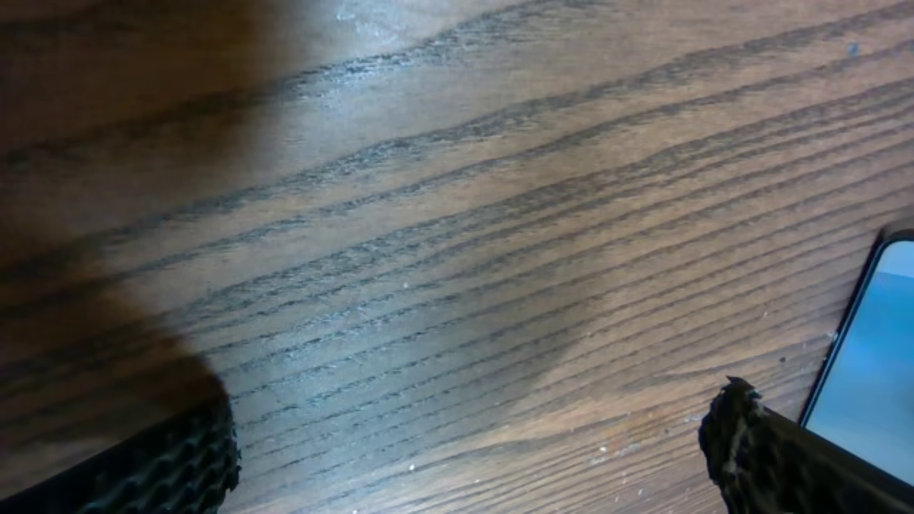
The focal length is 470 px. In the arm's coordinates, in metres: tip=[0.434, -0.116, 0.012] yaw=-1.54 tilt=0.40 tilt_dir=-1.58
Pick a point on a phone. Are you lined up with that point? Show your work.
Phone: at (874, 343)
Spot straight below the gripper: (422, 363)
Error right in the picture ≈ 0.192 m
Error up in the picture ≈ -0.043 m, ignoring height (the point only appears above the landing spot because of the viewpoint)
Picture right, in the arm's axes = (cos(yaw), sin(yaw)) = (cos(-1.54), sin(-1.54)) = (0.031, -1.000)
Picture up, in the arm's axes = (-sin(yaw), cos(yaw)) = (1.000, 0.031)
Move = error right × picture right + error up × picture up = 0.192 × (0.031, -1.000) + (-0.043) × (1.000, 0.031) = (-0.037, -0.193) m
Goal = tip + move = (0.434, -0.116) + (-0.037, -0.193) = (0.397, -0.309) m
Distance to move = √((-0.037)² + (-0.193)²) = 0.197 m
Lined up (within 0.02 m)? 0.197 ≥ 0.02, so no
